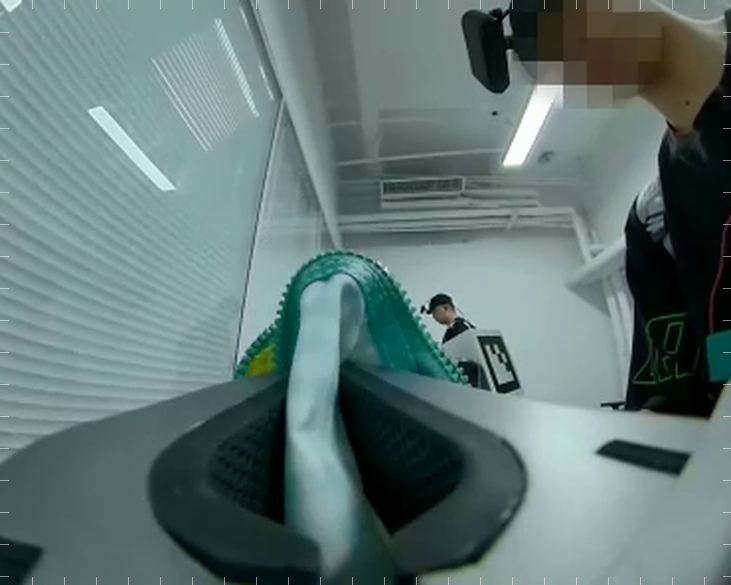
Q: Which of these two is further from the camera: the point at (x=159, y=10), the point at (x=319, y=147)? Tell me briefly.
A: the point at (x=319, y=147)
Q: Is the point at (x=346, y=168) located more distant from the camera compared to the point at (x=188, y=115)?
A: Yes.
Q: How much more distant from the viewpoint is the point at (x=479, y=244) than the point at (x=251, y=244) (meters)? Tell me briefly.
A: Looks like 2.43 m.
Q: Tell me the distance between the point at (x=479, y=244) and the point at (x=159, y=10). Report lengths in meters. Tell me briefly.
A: 3.54 m or so.
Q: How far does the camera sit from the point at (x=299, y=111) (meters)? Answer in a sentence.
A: The depth is 1.47 m.
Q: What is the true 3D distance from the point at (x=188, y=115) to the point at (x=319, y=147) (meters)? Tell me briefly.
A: approx 1.64 m
